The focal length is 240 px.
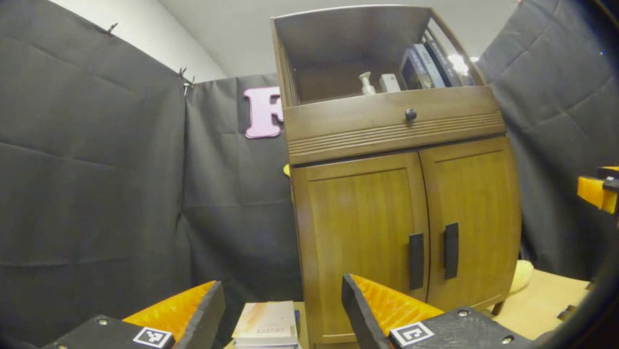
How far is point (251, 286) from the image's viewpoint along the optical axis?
102.5 centimetres

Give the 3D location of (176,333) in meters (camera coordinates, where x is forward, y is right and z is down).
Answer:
(0.070, -0.056, 0.084)

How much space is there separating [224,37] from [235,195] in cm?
232.3

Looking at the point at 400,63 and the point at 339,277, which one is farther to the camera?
the point at 400,63

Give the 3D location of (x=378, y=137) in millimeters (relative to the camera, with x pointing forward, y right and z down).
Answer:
(517, 161, -95)

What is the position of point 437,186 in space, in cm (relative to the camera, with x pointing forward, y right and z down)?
(47.8, 29.2, 3.4)

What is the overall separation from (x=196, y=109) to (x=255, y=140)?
0.446 m

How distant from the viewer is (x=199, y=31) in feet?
6.582

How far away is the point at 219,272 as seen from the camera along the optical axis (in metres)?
1.007

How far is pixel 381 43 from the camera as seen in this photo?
2.667 ft

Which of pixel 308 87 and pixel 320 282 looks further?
pixel 308 87

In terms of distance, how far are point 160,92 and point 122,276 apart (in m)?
1.061

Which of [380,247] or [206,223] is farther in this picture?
[206,223]

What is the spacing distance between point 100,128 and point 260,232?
892mm

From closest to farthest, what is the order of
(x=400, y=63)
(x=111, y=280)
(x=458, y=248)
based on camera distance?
(x=458, y=248), (x=111, y=280), (x=400, y=63)

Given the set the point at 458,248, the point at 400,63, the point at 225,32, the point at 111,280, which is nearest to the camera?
the point at 458,248

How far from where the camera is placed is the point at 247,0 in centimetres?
170.3

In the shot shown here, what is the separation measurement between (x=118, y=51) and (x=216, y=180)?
93.6 centimetres

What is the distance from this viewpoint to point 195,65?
6.325 ft

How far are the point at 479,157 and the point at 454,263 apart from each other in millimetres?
286

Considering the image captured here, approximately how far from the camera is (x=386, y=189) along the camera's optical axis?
50.2 cm

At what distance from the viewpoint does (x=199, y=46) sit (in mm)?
2073

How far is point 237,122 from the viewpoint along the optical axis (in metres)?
1.232
